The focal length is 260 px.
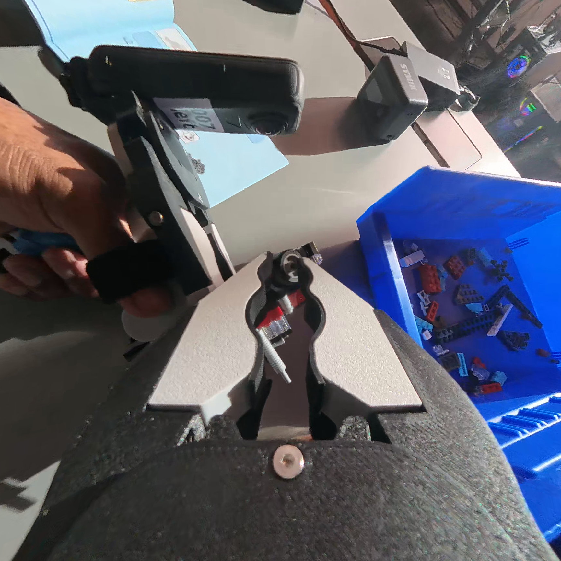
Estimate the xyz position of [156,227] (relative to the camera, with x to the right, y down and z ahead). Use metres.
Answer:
(-0.055, -0.024, 0.118)

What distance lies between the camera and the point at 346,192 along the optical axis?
11.94 inches

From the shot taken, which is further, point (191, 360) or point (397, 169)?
point (397, 169)

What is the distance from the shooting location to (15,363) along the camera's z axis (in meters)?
0.170

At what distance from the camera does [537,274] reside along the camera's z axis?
0.343m

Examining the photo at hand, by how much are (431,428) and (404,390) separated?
10 millimetres

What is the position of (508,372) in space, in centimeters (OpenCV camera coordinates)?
(26.8, 10.8, 29.7)

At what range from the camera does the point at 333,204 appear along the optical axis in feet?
0.959

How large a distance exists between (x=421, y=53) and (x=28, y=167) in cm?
52.5

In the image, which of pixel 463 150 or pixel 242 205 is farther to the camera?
pixel 463 150

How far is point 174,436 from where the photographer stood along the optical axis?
0.058m

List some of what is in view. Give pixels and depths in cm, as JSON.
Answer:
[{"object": "worktop", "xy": [314, 190], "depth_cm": 28.9}]

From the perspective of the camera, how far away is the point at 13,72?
0.221m

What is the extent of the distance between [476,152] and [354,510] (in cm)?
55.0

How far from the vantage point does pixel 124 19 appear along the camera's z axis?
25.4cm

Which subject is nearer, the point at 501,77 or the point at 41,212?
the point at 41,212

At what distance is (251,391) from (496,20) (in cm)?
316.2

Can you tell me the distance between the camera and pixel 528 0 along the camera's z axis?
6.226 feet
